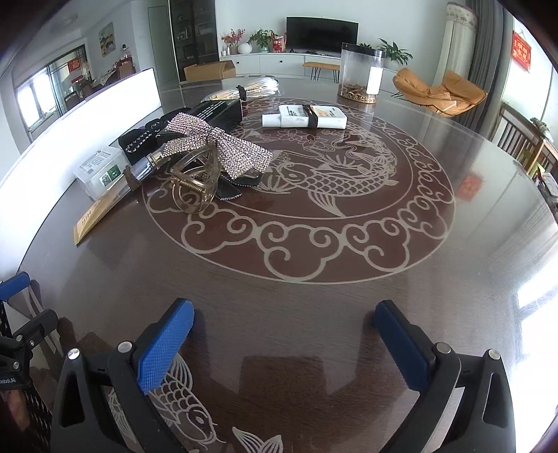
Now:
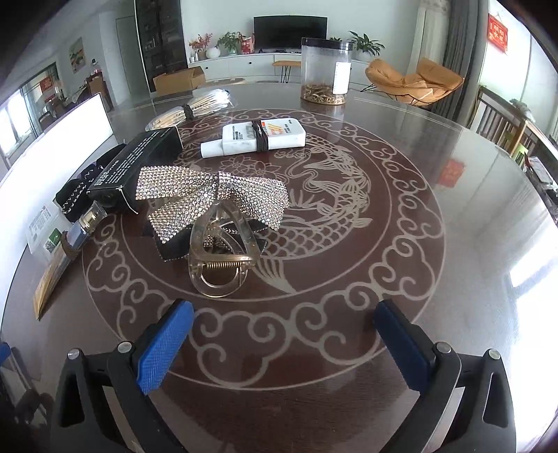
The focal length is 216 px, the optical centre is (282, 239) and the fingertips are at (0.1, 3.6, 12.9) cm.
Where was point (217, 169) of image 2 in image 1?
[275, 135]
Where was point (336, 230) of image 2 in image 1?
[372, 183]
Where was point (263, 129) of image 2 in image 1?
[313, 111]
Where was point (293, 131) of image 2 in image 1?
[336, 115]
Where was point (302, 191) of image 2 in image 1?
[345, 157]
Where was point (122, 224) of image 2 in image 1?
[187, 166]
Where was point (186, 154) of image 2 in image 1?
[245, 123]
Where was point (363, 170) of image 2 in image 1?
[391, 151]
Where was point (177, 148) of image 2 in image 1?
[238, 117]
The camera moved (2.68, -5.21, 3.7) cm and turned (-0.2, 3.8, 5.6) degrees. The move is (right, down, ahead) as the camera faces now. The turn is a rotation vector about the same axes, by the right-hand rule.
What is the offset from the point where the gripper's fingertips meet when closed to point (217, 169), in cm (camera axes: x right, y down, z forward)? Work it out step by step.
Same point in image 1: (275, 135)
Lens distortion: too large to triangulate
Estimated depth ≈ 19.2 cm
Right of the camera ≈ -6.3 cm
Down from the camera ≈ -6.8 cm
From the fingertips = (right, down, depth) − fingertips = (-6.3, -6.8, 19.2) − (0.1, 3.6, 12.9) = (-6.4, -10.4, 6.3) cm
Between the fingers? no
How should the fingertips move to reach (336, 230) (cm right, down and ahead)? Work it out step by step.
Same point in image 1: (372, 183)
Lens distortion: too large to triangulate
Estimated depth ≈ 14.8 cm
Right of the camera = (x − centre x) × depth / focal length = (336 − 282) × 14.8 / 216 = 3.7 cm
Down from the camera = (y − centre y) × depth / focal length = (230 − 239) × 14.8 / 216 = -0.6 cm
From the fingertips = (right, down, depth) − fingertips = (3.7, -0.6, 14.8) − (0.1, 3.6, 12.9) = (3.6, -4.2, 1.9) cm
Between the fingers? no
